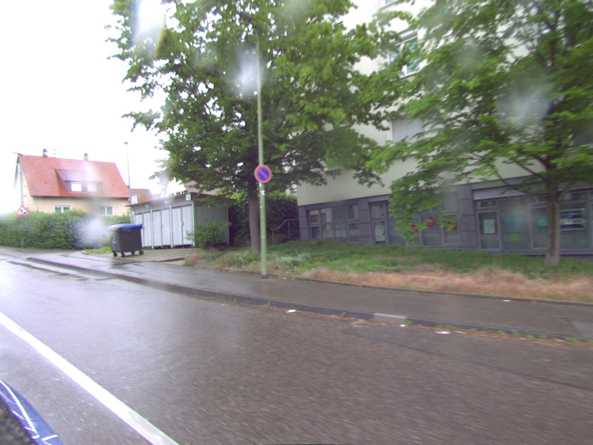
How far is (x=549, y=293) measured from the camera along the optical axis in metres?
6.22

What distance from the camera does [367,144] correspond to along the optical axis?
890cm

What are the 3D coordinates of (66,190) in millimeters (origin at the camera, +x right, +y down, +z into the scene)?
(-26423, -3649, 43875)

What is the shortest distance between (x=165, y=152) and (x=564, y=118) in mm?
10117

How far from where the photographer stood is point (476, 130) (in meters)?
6.89

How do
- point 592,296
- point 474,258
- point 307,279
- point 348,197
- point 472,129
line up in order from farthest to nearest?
point 348,197 → point 474,258 → point 307,279 → point 472,129 → point 592,296

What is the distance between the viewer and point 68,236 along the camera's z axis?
24.6 meters

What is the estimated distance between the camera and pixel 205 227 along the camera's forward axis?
1547cm

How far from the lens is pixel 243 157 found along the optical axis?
10224 mm

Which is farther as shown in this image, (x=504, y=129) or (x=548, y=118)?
(x=504, y=129)

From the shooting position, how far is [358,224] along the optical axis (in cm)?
1485

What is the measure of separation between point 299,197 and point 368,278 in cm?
1218

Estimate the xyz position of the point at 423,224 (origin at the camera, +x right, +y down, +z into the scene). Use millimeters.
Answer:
(2838, 54, 8114)

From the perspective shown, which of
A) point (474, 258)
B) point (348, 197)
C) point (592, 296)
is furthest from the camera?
point (348, 197)

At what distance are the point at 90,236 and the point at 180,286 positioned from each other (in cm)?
1283

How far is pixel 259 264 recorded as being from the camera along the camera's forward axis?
33.7 feet

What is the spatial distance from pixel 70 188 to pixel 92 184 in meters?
2.36

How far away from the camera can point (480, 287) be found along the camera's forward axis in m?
6.51

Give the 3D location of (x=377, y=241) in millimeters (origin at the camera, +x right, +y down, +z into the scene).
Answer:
(3117, 708, 14057)

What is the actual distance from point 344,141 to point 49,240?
23.2 metres

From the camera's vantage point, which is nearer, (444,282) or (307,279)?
(444,282)

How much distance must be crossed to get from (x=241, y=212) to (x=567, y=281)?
41.7ft

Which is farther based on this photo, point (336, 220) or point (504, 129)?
point (336, 220)
